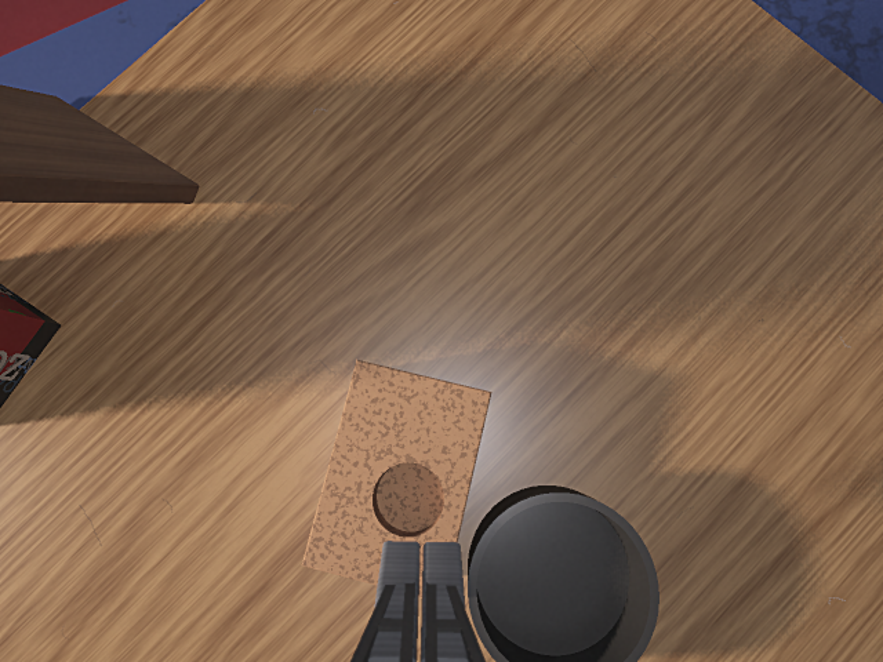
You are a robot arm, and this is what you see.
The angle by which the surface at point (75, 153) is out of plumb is 25 degrees.
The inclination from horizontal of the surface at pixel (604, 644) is 88 degrees.
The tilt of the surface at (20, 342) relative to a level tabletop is 90 degrees.
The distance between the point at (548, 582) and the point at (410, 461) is 64 mm.
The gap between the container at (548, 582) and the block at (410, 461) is 5 mm.
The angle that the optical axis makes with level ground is 80 degrees.
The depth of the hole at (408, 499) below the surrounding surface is 9 mm.
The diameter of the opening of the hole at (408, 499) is 21 mm.
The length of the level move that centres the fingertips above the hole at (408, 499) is 11 mm.
